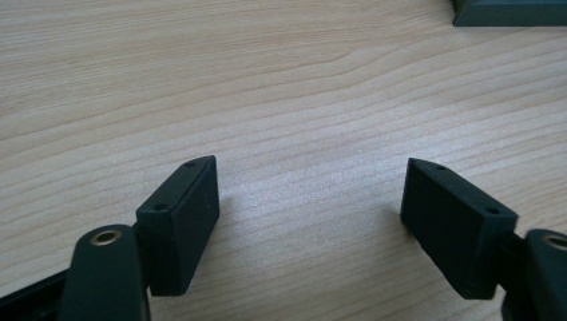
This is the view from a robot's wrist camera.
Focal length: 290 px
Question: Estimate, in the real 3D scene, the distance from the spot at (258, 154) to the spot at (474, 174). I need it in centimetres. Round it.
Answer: Approximately 9 centimetres.

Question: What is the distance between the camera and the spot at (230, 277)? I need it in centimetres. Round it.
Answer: 10 centimetres.

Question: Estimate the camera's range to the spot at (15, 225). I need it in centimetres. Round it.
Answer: 11 centimetres from the camera.

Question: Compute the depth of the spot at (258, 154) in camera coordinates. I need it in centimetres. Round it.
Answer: About 12 centimetres from the camera.

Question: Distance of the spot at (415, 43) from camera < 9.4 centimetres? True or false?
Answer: False.

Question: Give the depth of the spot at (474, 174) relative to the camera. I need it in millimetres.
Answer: About 117 millimetres.

